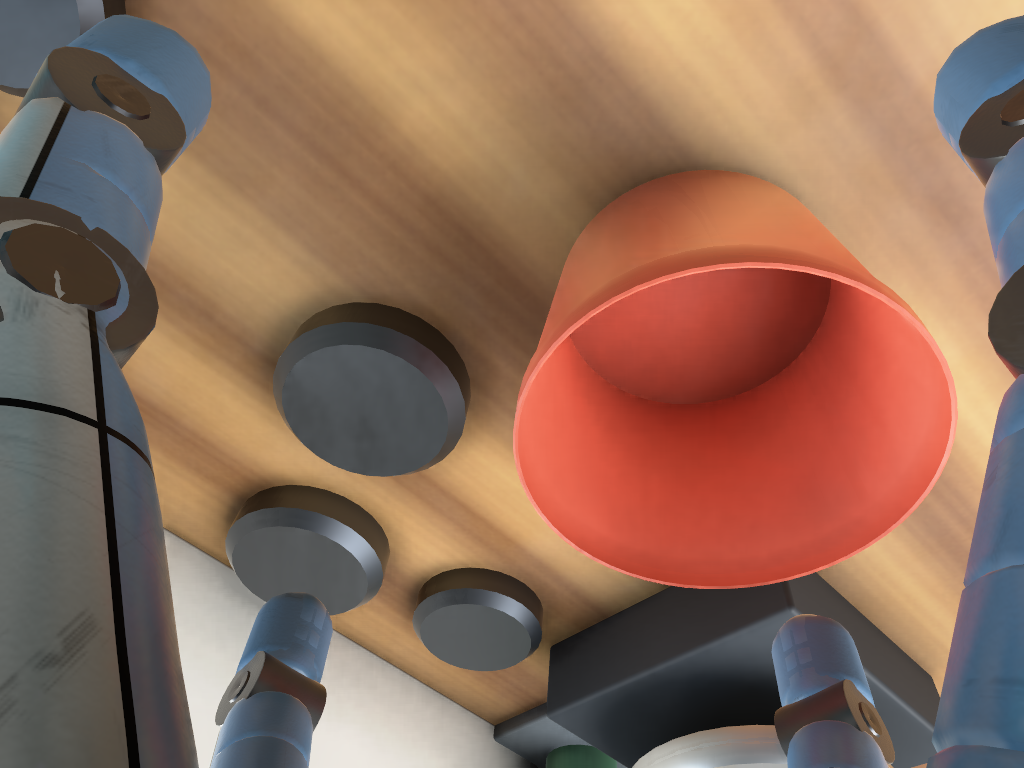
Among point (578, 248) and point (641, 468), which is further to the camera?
point (641, 468)

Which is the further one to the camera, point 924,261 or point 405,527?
point 405,527

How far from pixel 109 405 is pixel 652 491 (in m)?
0.16

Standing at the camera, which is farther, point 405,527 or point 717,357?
point 405,527

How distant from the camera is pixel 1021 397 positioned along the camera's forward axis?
0.06 meters

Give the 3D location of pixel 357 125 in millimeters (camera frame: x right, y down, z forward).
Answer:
(-39, -65, 183)

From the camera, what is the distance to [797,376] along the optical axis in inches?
8.07

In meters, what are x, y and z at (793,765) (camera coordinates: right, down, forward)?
(0.053, 0.072, 0.136)

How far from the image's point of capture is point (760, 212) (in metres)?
0.15

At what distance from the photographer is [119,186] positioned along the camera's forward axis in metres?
0.08

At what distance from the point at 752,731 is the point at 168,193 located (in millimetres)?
237

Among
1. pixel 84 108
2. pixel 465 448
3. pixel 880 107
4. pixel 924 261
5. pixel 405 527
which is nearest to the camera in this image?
pixel 84 108

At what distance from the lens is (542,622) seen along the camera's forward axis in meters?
0.29

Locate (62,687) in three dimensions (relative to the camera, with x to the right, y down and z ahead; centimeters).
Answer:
(-2.7, 1.8, 4.4)

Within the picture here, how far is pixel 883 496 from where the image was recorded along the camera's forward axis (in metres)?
0.16

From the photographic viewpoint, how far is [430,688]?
1.093ft

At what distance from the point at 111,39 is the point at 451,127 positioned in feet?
0.32

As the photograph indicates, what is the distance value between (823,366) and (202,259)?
0.18 meters

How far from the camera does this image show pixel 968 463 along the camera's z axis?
228mm

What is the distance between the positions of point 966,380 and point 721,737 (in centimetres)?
13.3

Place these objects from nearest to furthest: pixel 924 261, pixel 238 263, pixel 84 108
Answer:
1. pixel 84 108
2. pixel 924 261
3. pixel 238 263

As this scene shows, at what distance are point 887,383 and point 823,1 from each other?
0.09 m

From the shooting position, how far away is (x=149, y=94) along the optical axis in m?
0.09
